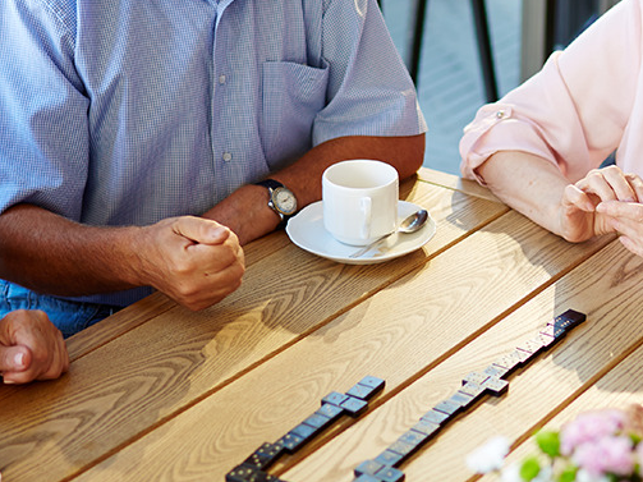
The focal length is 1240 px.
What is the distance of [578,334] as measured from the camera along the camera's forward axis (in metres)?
1.55

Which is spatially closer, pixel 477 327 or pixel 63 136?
pixel 477 327

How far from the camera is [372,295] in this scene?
65.6 inches

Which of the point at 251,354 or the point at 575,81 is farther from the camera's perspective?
the point at 575,81

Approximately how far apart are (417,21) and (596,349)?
283 centimetres

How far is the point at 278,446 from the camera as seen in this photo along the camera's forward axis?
4.42 ft

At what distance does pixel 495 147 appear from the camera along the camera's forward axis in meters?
1.96

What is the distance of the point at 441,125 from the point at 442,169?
373 mm

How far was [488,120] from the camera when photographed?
6.59 feet

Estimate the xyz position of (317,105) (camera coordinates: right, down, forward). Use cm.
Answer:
(-1, -24, 217)

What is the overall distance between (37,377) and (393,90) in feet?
2.87

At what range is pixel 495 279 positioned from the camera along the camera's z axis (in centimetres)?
169

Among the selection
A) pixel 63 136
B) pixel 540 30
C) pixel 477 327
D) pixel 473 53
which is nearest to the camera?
pixel 477 327

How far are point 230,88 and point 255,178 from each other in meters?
0.17

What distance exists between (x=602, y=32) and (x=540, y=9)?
2052mm

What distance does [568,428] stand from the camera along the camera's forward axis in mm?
927

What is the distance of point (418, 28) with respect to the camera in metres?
4.20

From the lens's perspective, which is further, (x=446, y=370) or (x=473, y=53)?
(x=473, y=53)

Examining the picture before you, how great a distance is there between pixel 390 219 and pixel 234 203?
26 cm

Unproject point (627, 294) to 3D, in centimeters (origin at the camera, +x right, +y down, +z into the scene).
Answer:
(41, 7, 165)

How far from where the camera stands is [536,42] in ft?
13.4

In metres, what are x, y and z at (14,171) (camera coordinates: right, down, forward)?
(-0.45, -0.10, 1.87)

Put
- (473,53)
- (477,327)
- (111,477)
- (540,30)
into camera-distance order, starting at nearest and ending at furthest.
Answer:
(111,477) → (477,327) → (540,30) → (473,53)
